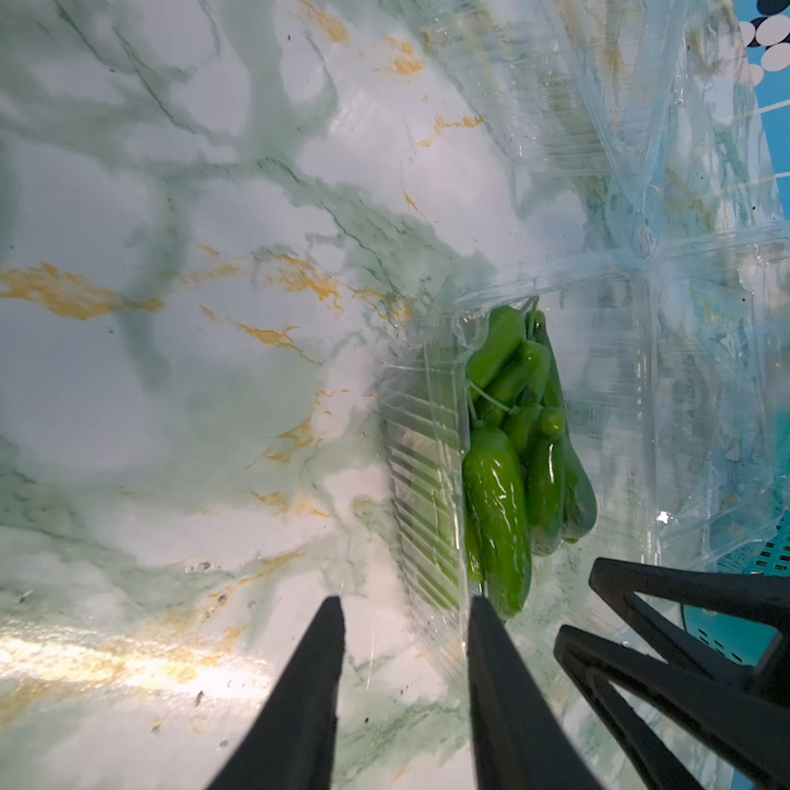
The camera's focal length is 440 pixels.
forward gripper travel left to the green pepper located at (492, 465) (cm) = 7.4
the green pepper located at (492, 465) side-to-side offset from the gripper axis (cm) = 3.7 right
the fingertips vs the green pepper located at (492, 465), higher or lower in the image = lower
